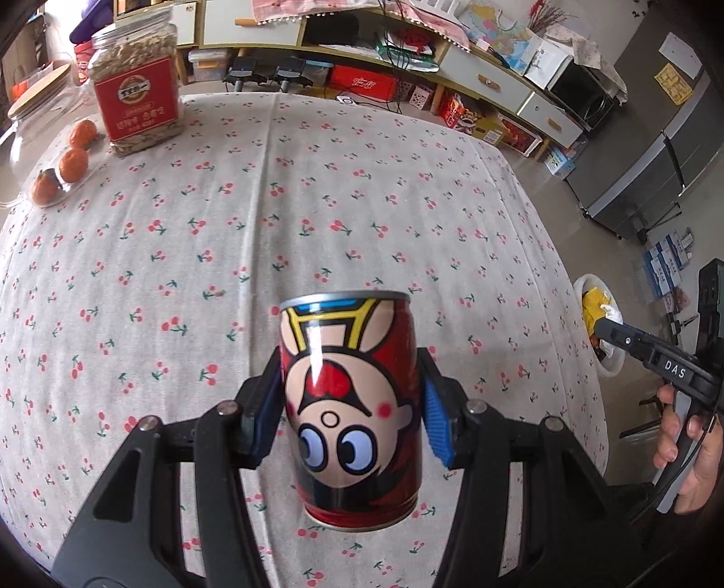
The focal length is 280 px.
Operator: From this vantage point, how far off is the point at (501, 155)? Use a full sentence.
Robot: From the lens, the point at (501, 155) is about 41.2 cm away.
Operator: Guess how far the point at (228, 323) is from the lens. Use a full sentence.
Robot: The distance from the camera to the point at (228, 323) is 16.8 cm.
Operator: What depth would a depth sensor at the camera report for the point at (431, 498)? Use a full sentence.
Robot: Relative to the camera, the point at (431, 498) sits at a depth of 15.0 cm.
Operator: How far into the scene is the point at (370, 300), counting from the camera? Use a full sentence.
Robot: The depth of the point at (370, 300) is 8.8 cm.
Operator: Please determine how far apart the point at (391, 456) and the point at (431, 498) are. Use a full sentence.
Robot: The estimated distance from the point at (431, 498) to the point at (391, 456) is 13.0 cm.
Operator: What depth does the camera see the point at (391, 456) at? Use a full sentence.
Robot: From the lens, the point at (391, 456) is about 7.7 cm away.
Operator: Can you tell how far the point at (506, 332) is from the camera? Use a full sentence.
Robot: The estimated depth of the point at (506, 332) from the camera is 23.0 cm.
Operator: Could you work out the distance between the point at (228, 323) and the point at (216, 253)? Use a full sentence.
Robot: The Euclidean distance from the point at (228, 323) to the point at (216, 253) measures 5.5 cm.
